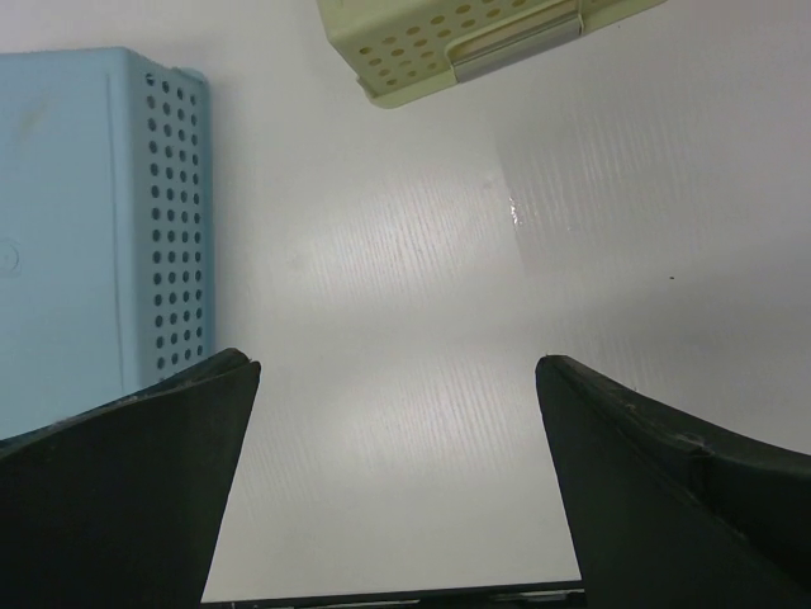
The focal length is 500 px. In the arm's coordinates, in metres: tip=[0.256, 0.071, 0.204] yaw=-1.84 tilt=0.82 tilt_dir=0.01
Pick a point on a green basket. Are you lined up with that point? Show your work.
Green basket: pixel (469, 38)
Where the gripper would land if lowered vertically: (481, 301)
Offset right in the picture: about -0.004 m
Offset up in the picture: about 0.159 m
Picture right, in the arm's axes = (cos(yaw), sin(yaw)) = (cos(-1.84), sin(-1.84)) = (-0.266, -0.964)
Picture up, in the arm's axes = (-sin(yaw), cos(yaw)) = (0.964, -0.266)
Move = offset right * picture right + offset up * picture up = -0.004 * (-0.266, -0.964) + 0.159 * (0.964, -0.266) = (0.154, -0.038) m
Target = tip + move = (0.256, 0.071) + (0.154, -0.038) = (0.410, 0.033) m
Distance to move = sqrt(0.154^2 + (-0.038)^2) = 0.159 m
Lined up (within 0.02 m)? 0.159 >= 0.02, so no
